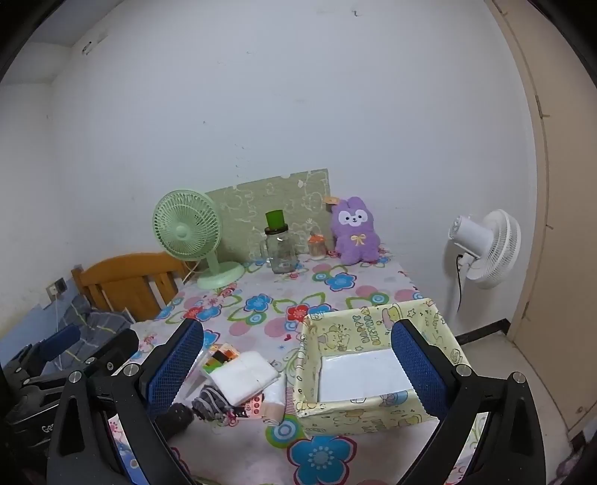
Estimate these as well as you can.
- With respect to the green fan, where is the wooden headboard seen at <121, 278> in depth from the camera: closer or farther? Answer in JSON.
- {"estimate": "farther"}
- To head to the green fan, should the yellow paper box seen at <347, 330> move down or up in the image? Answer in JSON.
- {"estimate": "up"}
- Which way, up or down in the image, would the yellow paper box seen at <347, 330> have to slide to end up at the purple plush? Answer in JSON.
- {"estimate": "up"}
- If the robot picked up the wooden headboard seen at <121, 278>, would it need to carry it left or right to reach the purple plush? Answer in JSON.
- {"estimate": "right"}
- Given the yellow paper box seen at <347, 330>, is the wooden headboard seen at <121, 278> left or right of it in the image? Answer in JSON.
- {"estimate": "left"}
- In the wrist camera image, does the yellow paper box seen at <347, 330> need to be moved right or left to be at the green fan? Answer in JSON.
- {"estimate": "left"}
